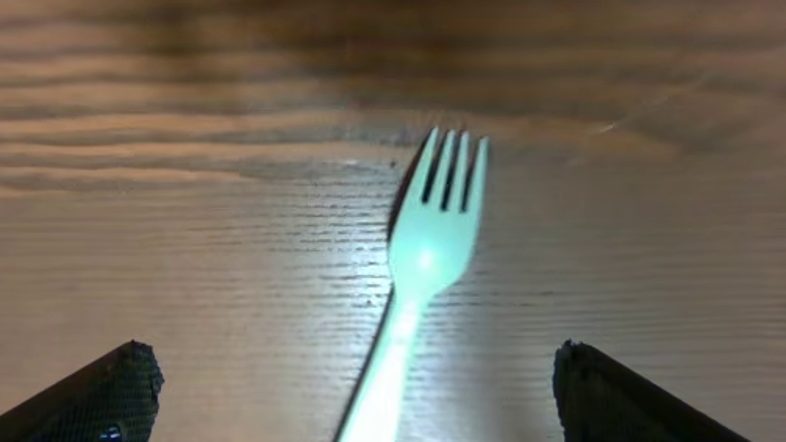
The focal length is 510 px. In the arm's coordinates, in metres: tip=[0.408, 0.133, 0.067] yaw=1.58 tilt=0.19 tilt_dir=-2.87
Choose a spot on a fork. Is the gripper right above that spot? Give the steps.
Fork: pixel (418, 272)
Spot straight below the gripper: (360, 229)
Offset right in the image ≈ 0.019 m
Offset up in the image ≈ -0.010 m
Image right, in the arm's axes = (cos(yaw), sin(yaw)) = (cos(1.58), sin(1.58)) = (-0.009, 1.000)
Image up, in the arm's axes = (-sin(yaw), cos(yaw)) = (-1.000, -0.009)
Move = offset right × image right + offset up × image up = 0.019 × (-0.009, 1.000) + (-0.010) × (-1.000, -0.009) = (0.010, 0.019) m
Target = tip + move = (0.408, 0.133) + (0.010, 0.019) = (0.418, 0.152) m
Distance to move = √(0.010² + 0.019²) = 0.021 m
Lined up (within 0.02 m)? 0.021 ≥ 0.02, so no
